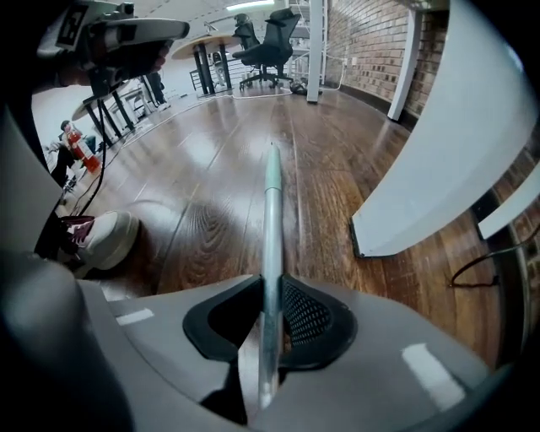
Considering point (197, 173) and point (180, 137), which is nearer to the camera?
point (197, 173)

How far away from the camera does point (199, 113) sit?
0.530 metres

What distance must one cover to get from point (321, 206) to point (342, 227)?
0.040 m

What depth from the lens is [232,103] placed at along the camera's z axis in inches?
23.02

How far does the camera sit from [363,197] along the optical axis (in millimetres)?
171

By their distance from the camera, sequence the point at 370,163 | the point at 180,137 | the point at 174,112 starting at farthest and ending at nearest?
the point at 174,112 > the point at 180,137 > the point at 370,163

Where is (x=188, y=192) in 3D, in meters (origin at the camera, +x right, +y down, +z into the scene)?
(-0.142, -0.034, 0.193)

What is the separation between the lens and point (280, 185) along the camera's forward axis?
17.6 centimetres

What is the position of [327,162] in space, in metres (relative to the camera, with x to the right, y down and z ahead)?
(0.106, -0.095, 0.219)

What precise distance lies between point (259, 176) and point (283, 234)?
0.108m

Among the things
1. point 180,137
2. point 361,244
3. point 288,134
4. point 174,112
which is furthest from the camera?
point 174,112

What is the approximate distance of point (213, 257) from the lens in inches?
5.29

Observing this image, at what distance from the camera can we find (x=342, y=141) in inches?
10.58

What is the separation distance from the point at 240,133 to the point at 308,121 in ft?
0.713

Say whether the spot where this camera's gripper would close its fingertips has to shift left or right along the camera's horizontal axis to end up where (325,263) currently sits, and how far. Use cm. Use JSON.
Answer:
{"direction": "right", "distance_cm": 6.5}

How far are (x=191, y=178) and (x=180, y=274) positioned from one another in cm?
17.2

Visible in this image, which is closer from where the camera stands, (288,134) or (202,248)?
(202,248)

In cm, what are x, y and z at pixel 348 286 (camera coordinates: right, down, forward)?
(7.9, 7.7, 10.9)

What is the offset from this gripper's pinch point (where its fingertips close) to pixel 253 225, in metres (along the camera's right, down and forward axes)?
(-0.015, -0.037, 0.049)

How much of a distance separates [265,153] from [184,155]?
209 mm

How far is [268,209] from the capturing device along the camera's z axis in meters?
0.150

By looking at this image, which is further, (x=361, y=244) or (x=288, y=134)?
(x=288, y=134)

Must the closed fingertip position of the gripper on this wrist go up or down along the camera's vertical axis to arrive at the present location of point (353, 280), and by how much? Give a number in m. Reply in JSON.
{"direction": "down", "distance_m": 0.019}

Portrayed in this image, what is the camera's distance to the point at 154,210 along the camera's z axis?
0.176 meters

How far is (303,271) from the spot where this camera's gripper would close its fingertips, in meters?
0.044

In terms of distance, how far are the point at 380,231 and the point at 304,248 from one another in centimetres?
7.7

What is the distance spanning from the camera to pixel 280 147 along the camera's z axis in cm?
25.3
